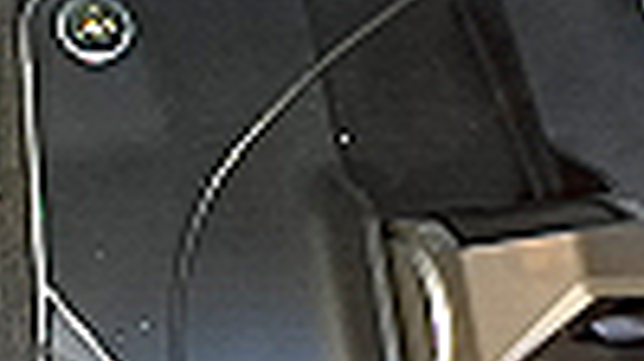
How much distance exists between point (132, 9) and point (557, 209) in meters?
0.347

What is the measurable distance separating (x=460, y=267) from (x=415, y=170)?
7.11 inches

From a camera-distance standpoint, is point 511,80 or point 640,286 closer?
point 640,286

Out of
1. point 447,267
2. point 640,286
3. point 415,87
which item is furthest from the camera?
point 415,87

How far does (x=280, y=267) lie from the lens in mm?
414

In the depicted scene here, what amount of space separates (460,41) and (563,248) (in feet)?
1.147

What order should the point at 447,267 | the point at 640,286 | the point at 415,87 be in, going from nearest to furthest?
the point at 640,286 < the point at 447,267 < the point at 415,87

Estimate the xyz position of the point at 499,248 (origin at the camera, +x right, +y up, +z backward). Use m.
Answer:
(0.092, -0.036, -0.309)

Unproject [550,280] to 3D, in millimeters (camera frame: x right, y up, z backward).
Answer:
(108, -48, -283)

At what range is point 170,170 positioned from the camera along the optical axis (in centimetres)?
41.6

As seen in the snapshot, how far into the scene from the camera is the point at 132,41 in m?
0.440

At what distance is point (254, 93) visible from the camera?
457 millimetres

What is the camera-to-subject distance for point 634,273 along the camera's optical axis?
246 mm

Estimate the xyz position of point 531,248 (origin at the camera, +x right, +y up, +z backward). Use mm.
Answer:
(102, -34, -293)

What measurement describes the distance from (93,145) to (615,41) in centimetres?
48.9

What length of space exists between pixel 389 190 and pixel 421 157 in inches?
1.82

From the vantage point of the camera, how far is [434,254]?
1.174 feet

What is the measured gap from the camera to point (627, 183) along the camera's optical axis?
0.531 metres

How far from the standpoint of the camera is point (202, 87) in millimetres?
446

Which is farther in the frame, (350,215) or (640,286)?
(350,215)

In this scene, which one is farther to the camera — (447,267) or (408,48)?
(408,48)

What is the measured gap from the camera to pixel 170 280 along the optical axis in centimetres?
38.9

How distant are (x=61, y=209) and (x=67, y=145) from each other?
0.158ft
